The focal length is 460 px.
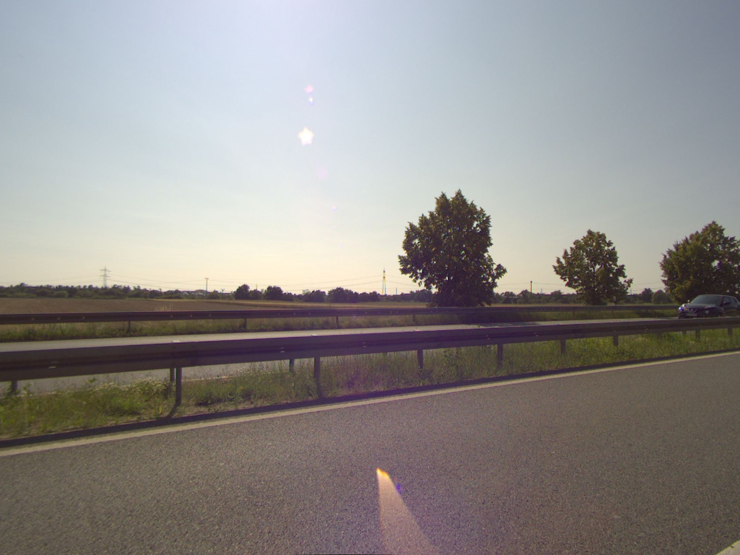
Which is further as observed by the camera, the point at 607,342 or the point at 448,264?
the point at 448,264

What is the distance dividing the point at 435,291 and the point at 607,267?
16.6m

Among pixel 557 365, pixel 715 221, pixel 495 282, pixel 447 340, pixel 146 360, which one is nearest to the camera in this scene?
pixel 146 360

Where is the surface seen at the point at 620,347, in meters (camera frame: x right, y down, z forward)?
(5.91, 1.59, 11.06)

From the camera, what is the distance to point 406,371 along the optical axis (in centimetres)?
787

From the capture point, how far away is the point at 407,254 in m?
28.3

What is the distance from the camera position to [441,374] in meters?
7.46

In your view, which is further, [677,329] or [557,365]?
[677,329]

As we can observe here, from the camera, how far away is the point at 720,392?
6649 millimetres

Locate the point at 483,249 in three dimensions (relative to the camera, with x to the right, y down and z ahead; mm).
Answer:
(6405, -1512, 26093)

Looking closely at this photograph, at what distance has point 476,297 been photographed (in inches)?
1067

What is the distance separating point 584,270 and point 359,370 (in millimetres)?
32121

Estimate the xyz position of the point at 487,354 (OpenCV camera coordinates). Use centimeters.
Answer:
(224, 140, 881)

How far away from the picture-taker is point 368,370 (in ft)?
24.7

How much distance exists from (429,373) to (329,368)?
1780 mm

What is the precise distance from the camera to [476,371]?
8137 millimetres

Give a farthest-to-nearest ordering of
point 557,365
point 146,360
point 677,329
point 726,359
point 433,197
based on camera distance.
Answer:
point 433,197 > point 677,329 > point 726,359 > point 557,365 > point 146,360

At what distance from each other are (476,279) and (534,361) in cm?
1767

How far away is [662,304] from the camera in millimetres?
33480

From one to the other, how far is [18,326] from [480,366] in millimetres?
14062

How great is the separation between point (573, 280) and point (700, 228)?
55.8 feet

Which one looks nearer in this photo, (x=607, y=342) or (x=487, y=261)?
(x=607, y=342)

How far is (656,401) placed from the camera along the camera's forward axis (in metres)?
6.03
